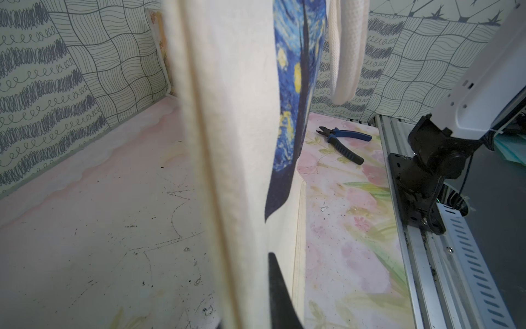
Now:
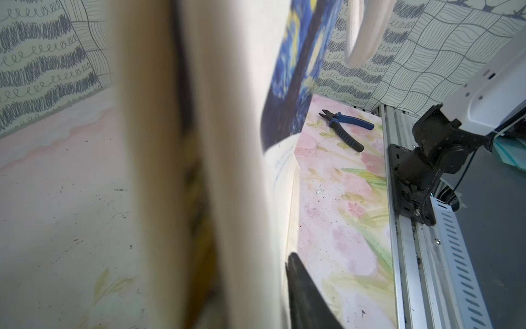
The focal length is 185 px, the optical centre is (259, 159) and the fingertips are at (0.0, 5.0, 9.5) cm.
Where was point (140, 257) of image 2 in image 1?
[153, 293]
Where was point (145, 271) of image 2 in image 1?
[159, 309]
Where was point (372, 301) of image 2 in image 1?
[390, 321]
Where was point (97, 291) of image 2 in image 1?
out of view
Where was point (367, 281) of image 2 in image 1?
[382, 299]
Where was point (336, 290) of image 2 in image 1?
[351, 312]
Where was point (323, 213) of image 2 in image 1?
[329, 231]
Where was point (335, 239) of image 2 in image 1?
[345, 257]
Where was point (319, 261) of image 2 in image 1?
[331, 281]
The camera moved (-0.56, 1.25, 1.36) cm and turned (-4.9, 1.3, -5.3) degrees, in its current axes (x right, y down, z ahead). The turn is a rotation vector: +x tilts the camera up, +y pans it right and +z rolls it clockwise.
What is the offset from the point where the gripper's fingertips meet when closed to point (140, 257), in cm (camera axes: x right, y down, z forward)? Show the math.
Same point in image 1: (153, 293)
Lens distortion: small
Corrected for the turn = (153, 293) rotated by (4.9, -1.3, 5.3) degrees = (142, 262)
Parallax in y = 262 - 257 = 5 px, too small to triangulate
Estimated depth ≈ 25.2 cm
Right of the camera ≈ -16.2 cm
Down from the camera ≈ 12.4 cm
From the fingertips = (right, down, depth) - fingertips = (-16.2, 12.4, 25.2) - (0.0, 5.0, 9.5) = (-16.2, 7.4, 15.7) cm
Between the fingers? no
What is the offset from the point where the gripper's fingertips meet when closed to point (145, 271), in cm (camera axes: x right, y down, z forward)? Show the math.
Same point in image 1: (159, 309)
Lens distortion: small
Corrected for the turn = (159, 309) rotated by (4.9, -1.3, 5.3) degrees = (148, 277)
Parallax in y = 277 - 271 = 6 px, too small to triangulate
Estimated depth ≈ 24.3 cm
Right of the camera ≈ -14.9 cm
Down from the camera ≈ 13.7 cm
From the fingertips = (right, down, depth) - fingertips = (-14.9, 13.7, 24.3) - (0.0, 5.0, 9.5) = (-14.9, 8.7, 14.8) cm
Between the fingers? no
